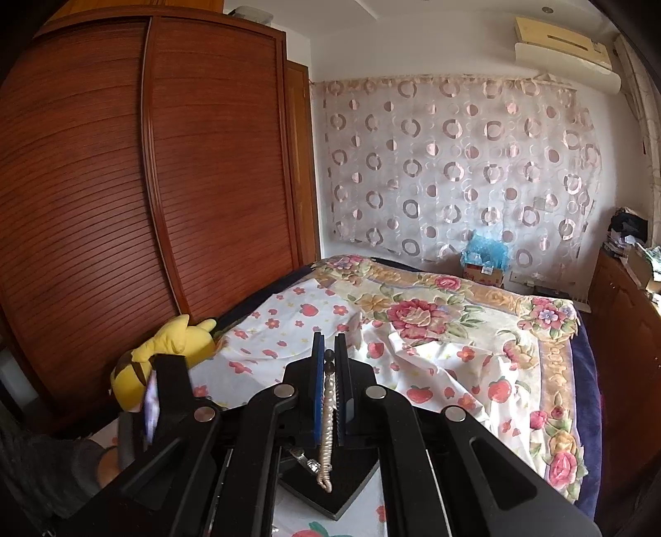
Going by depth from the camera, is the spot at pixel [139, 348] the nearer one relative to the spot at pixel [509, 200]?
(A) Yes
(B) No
(A)
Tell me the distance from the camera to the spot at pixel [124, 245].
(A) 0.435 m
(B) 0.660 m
(B)
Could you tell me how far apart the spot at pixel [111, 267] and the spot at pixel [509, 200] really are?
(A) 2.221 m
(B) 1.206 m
(A)
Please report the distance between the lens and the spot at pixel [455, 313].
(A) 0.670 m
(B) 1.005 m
(B)
